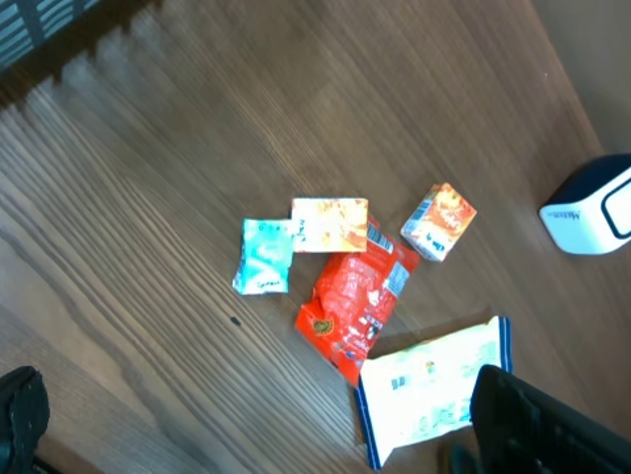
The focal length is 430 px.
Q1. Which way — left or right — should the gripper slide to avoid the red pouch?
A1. left

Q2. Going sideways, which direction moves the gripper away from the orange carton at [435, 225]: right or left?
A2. left

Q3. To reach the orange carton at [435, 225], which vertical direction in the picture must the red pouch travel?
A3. up

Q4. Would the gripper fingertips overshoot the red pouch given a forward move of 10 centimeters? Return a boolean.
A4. false

